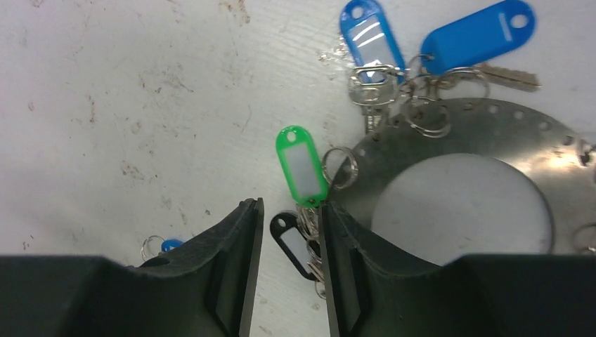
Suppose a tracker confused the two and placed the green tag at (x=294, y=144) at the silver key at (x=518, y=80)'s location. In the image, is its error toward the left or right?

right

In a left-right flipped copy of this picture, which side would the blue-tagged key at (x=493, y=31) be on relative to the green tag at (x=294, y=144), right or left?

left

